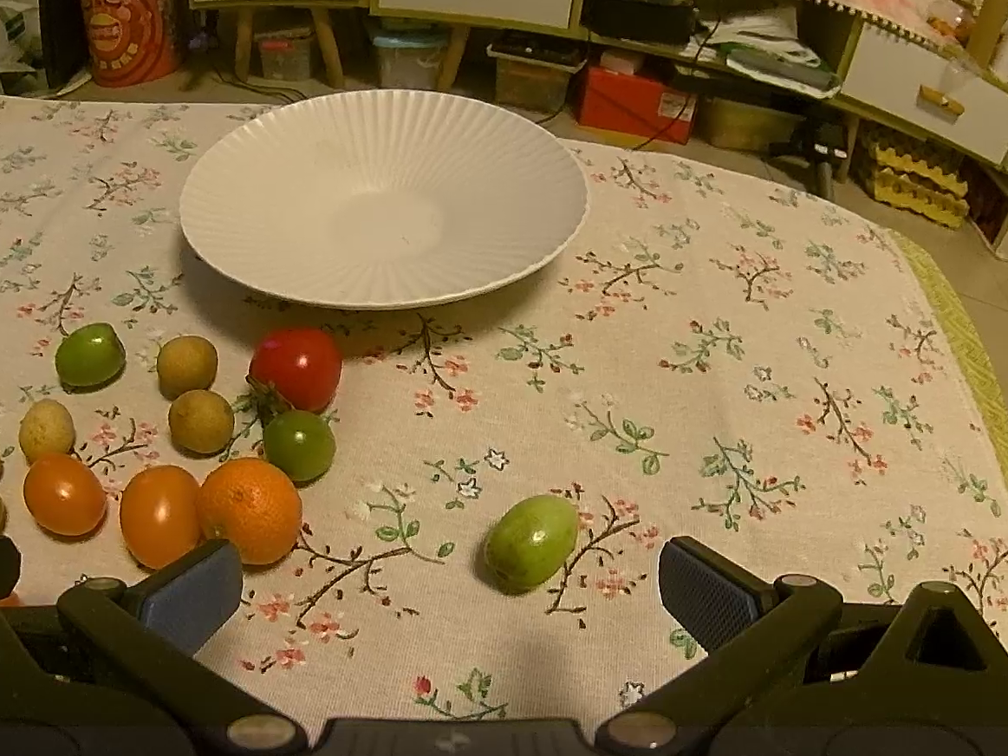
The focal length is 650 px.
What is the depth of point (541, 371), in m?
0.289
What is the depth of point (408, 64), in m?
1.189
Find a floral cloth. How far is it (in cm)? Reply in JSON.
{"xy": [731, 365], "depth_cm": 29.3}
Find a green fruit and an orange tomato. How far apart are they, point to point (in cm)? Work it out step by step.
Green fruit: pixel (534, 537), depth ~ 21.0 cm
Orange tomato: pixel (159, 518), depth ~ 20.7 cm
Gap in the image plane ~ 13.0 cm
Depth gap = 21.0 - 20.7 = 0.3 cm
Distance = sqrt(gap in the image plane**2 + depth gap**2) = sqrt(13.0**2 + 0.3**2) = 13.0 cm
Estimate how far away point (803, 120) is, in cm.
109.7
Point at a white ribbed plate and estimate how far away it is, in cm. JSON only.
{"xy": [366, 197], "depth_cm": 36.5}
